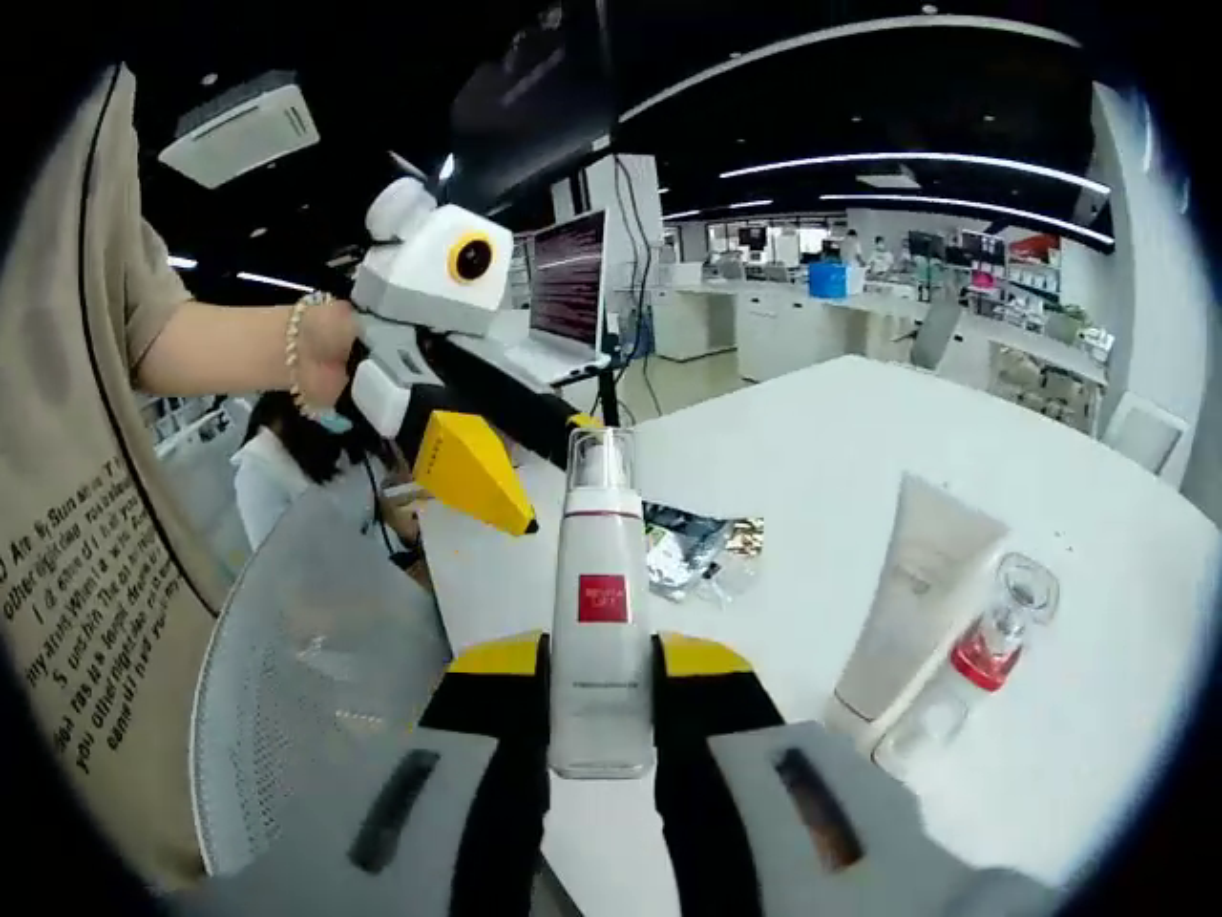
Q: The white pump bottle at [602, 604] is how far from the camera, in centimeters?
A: 10.2 cm
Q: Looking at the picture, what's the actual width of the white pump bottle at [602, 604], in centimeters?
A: 2.4 cm
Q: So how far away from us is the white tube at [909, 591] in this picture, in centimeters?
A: 14.1 cm
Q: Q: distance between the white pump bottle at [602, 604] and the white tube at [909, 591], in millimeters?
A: 151 mm
